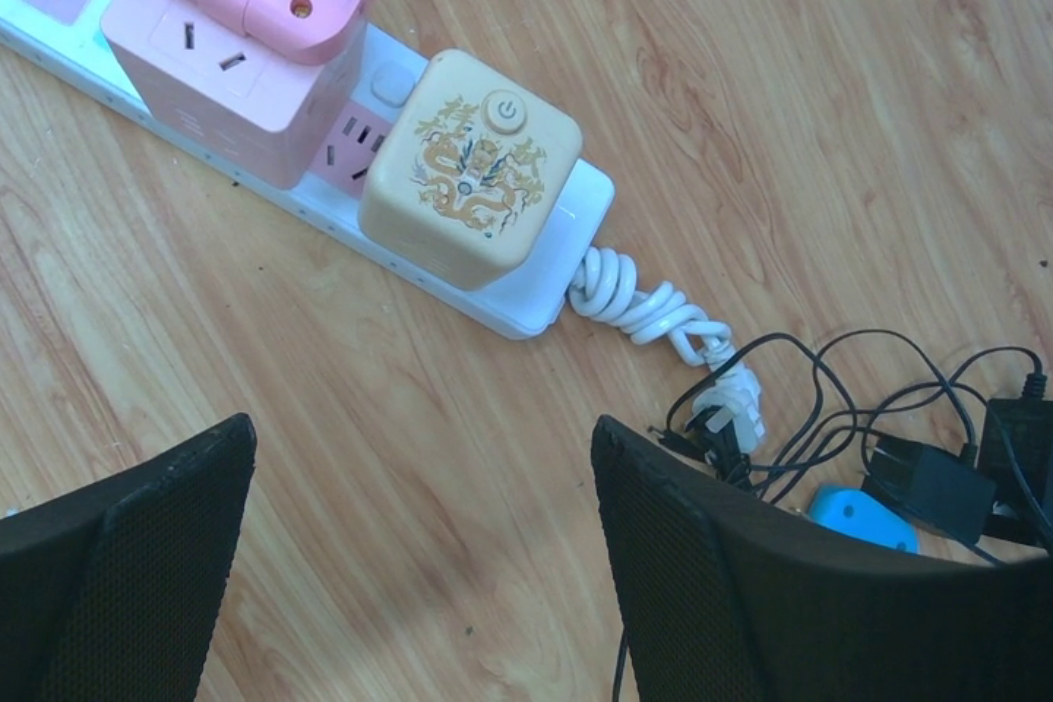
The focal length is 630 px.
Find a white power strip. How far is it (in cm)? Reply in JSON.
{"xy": [514, 306], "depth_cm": 25.7}
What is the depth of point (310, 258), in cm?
27.0
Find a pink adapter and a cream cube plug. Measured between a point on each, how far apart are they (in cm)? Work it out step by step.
Pink adapter: pixel (252, 103), depth ≈ 18.1 cm
Cream cube plug: pixel (467, 176), depth ≈ 19.3 cm
Gap in the image plane ≈ 6.5 cm
Depth gap = 19.3 - 18.1 = 1.2 cm
Total distance = sqrt(gap in the image plane^2 + depth gap^2) = sqrt(6.5^2 + 1.2^2) = 6.6 cm
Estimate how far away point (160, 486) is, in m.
0.100
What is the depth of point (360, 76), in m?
0.246
